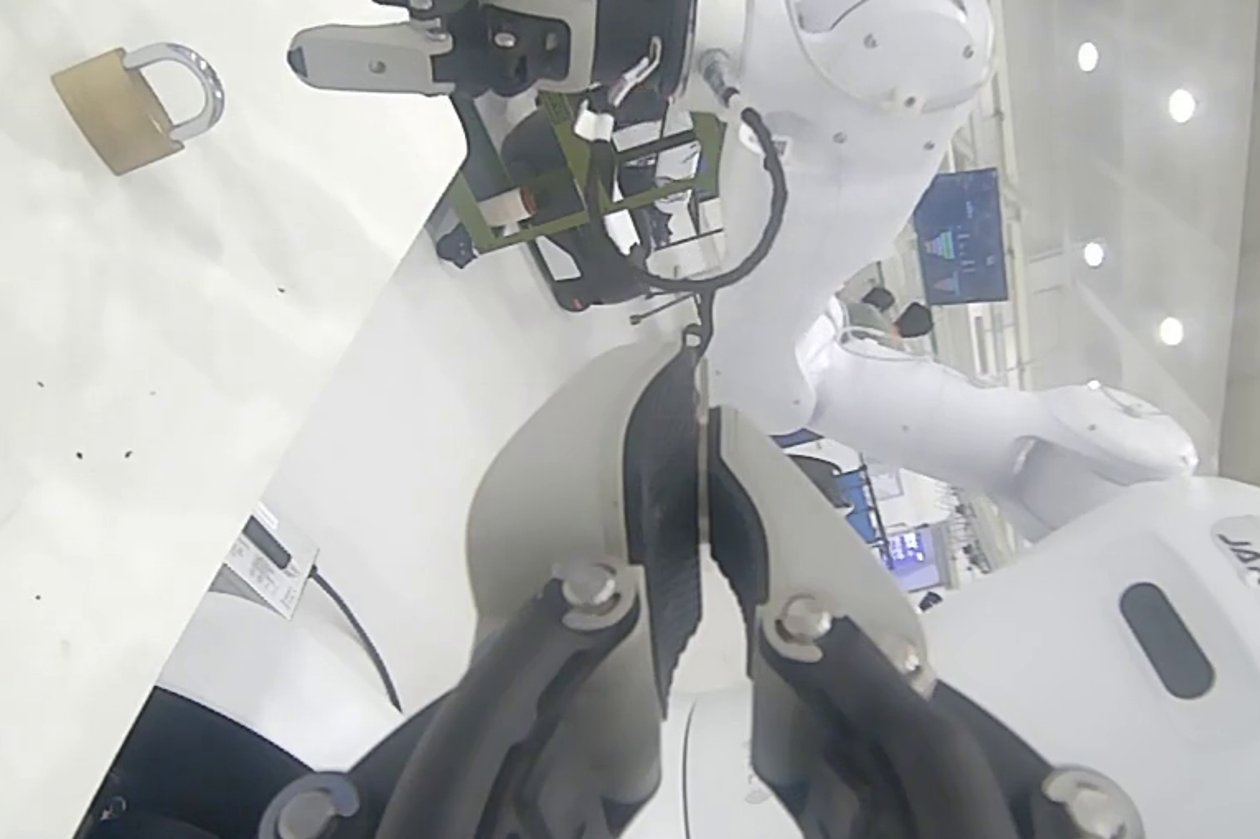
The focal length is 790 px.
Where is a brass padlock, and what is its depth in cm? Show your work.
Position in the image: (121, 112)
Edge pixels: (123, 50), (167, 156)
Size in the image = √((167 - 123)² + (156 - 50)²) = 115 px
Physical size ≈ 4.6 cm
Distance from the camera = focal length · physical size / size in the image = 790 · 4.6 / 115 = 31.6 cm
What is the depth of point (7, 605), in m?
0.243
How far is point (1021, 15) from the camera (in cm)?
489.8
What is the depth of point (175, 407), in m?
0.335
